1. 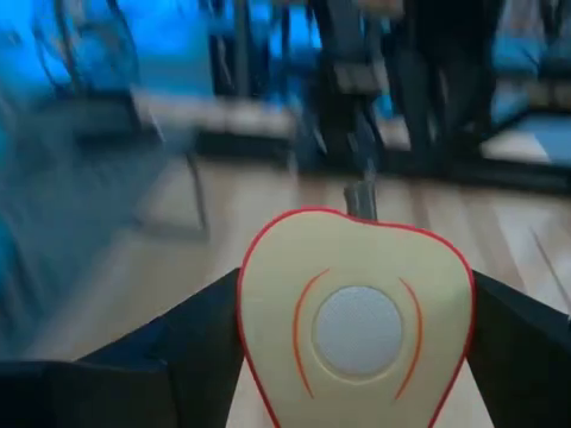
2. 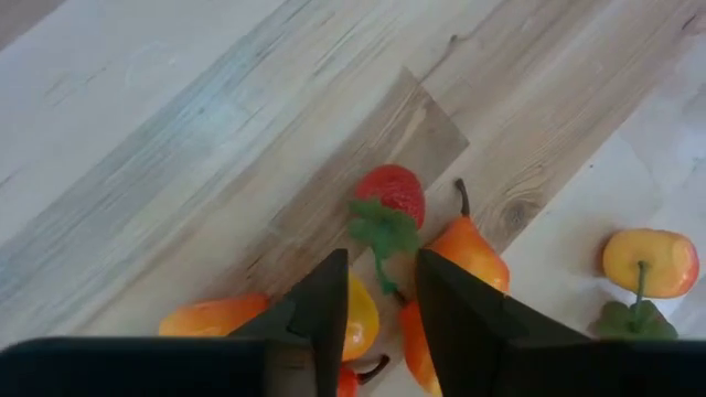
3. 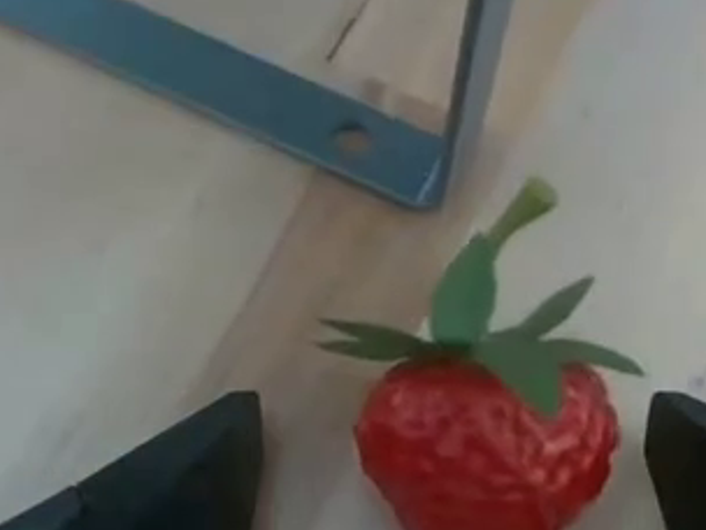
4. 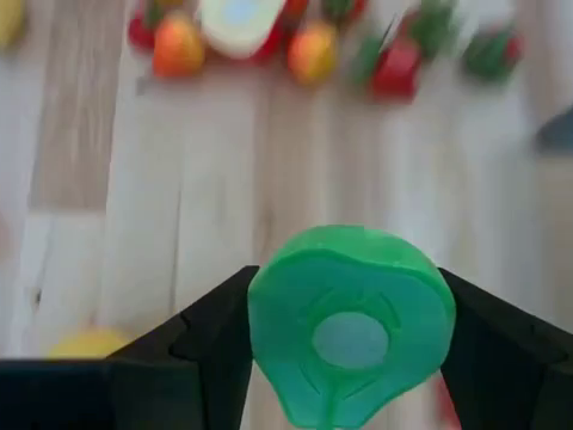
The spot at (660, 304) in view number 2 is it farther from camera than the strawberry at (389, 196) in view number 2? yes
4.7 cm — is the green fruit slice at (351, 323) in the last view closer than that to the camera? no
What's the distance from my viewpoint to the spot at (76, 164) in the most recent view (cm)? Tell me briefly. It's about 24.1 cm away.
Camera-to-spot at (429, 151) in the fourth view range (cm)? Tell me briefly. Roughly 23.8 cm from the viewpoint.
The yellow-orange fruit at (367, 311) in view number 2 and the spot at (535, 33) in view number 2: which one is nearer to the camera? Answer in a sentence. Pretty sure it's the yellow-orange fruit at (367, 311) in view number 2.
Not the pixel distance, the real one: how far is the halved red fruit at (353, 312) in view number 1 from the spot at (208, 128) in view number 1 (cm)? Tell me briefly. They're about 57.9 cm apart.
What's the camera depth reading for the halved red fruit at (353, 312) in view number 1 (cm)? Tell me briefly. Roughly 8.6 cm from the viewpoint.
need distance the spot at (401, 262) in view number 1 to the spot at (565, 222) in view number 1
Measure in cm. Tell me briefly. Just about 51.5 cm.
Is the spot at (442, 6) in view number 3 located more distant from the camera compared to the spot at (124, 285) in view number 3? yes
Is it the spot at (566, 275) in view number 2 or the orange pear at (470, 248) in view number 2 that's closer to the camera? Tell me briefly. That's the orange pear at (470, 248) in view number 2.
